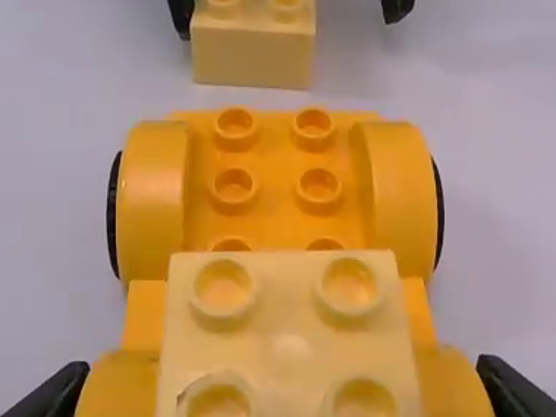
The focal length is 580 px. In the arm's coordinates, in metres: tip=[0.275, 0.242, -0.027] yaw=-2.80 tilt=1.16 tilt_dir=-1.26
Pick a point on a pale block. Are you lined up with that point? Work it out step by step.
Pale block: pixel (291, 335)
Where the gripper would land if it went straight down: (286, 392)
Offset right in the picture ≈ -0.001 m
Offset up in the picture ≈ -0.003 m
Picture right, in the arm's axes = (cos(yaw), sin(yaw)) = (cos(-2.80), sin(-2.80)) = (-0.942, -0.335)
Picture up, in the arm's axes = (-sin(yaw), cos(yaw)) = (0.335, -0.942)
Move = offset right * picture right + offset up * picture up = -0.001 * (-0.942, -0.335) + (-0.003) * (0.335, -0.942) = (0.000, 0.003) m
Target = tip + move = (0.275, 0.242) + (0.000, 0.003) = (0.275, 0.245) m
Distance to move = sqrt(0.000^2 + 0.003^2) = 0.003 m
Lined up (within 0.02 m)? 0.003 < 0.02, so yes
